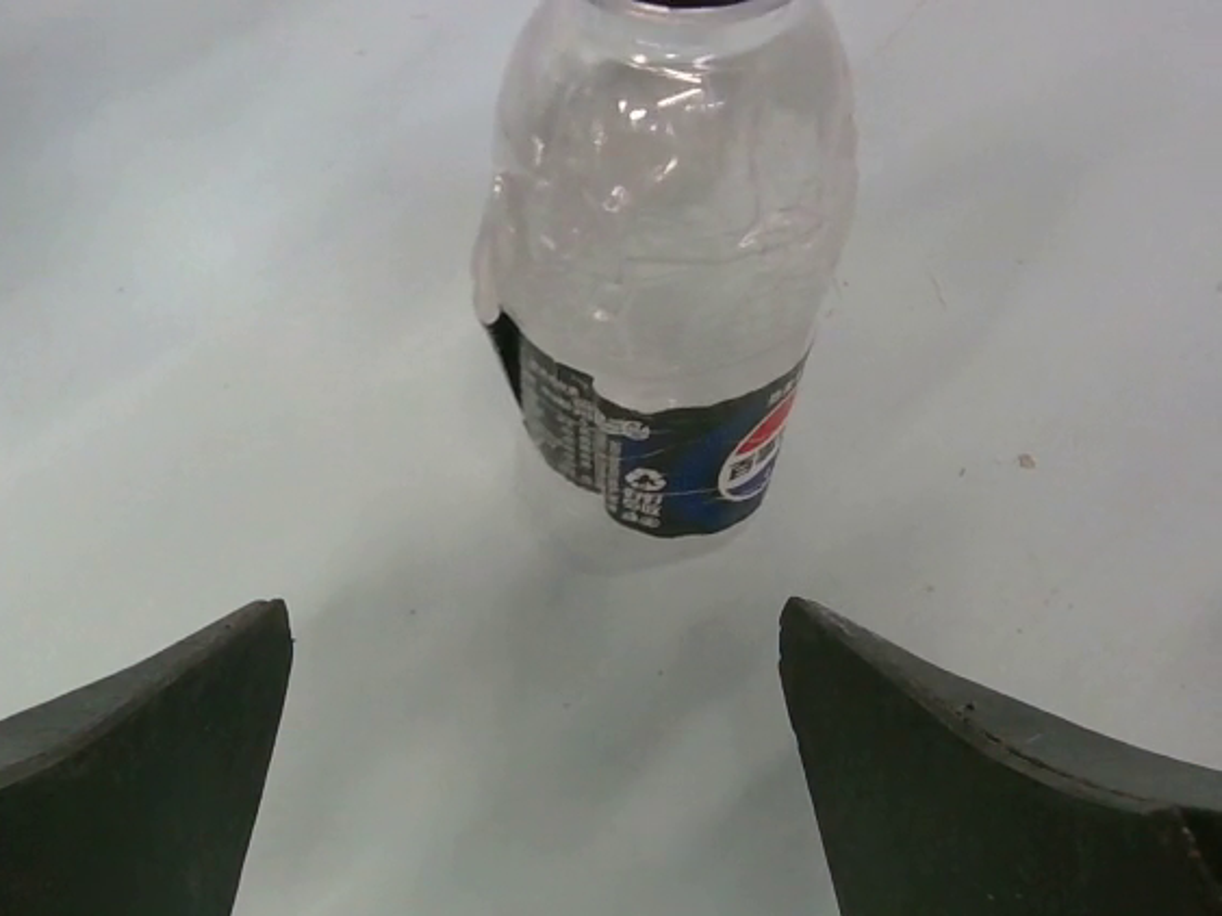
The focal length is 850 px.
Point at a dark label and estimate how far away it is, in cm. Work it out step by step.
Pixel: (673, 472)
Edges: (524, 418), (775, 456)
Size in the image = √((775 - 524)² + (456 - 418)²) = 254 px
Actual size ≈ 4.8 cm
Distance = focal length × actual size / size in the image = 850 × 4.8 / 254 = 16.1 cm
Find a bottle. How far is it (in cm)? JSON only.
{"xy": [669, 207], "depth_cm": 11.2}
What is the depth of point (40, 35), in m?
0.320
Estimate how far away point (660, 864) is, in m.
0.182
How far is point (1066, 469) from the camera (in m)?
0.217
